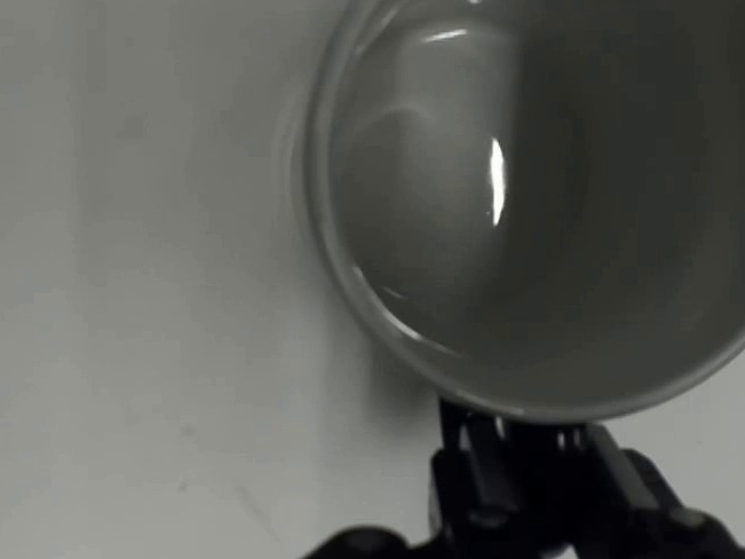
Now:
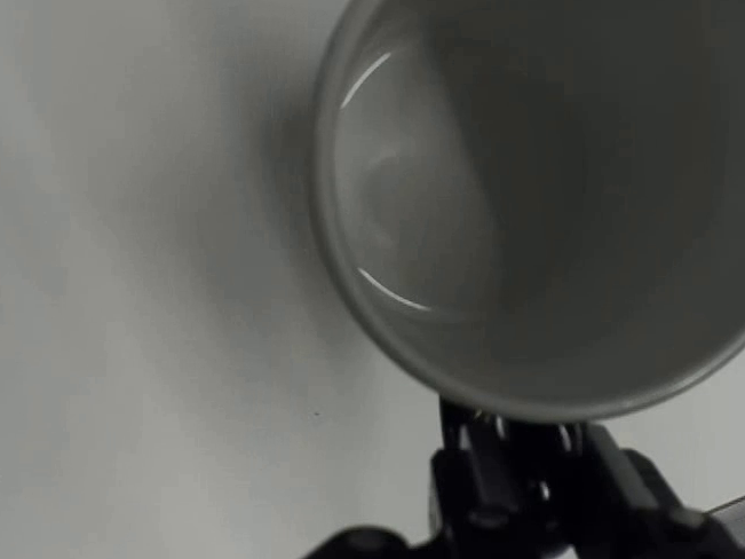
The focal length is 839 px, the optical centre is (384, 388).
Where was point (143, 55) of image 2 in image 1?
out of view
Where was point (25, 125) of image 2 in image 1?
out of view
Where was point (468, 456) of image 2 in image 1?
on the gripper
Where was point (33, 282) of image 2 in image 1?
out of view
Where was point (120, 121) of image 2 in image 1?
out of view
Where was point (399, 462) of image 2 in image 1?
out of view
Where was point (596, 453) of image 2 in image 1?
on the gripper
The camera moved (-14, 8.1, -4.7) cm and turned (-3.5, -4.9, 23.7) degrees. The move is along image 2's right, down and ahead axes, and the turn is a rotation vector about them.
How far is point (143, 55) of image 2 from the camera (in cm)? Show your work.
In image 1: out of view, so can't triangulate
Depth by eye ≈ 25.5 cm
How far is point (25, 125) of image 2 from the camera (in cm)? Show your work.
In image 1: out of view, so can't triangulate
Depth by eye ≈ 25.4 cm
